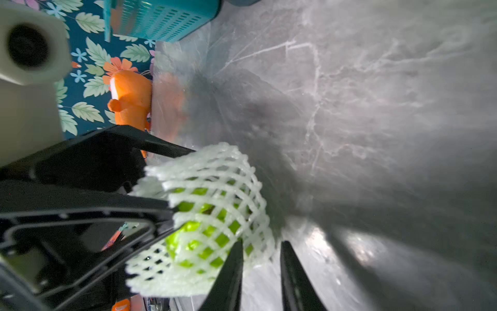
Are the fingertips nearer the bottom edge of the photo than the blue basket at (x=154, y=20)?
Yes.
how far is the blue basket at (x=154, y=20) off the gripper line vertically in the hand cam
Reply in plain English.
131 mm up in the wrist view.
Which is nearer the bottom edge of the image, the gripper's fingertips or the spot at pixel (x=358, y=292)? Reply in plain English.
The spot at pixel (x=358, y=292) is nearer the bottom of the image than the gripper's fingertips.
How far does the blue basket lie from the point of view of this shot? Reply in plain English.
Roughly 230 mm from the viewpoint.
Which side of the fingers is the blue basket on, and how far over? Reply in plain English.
Looks like 138 mm left.
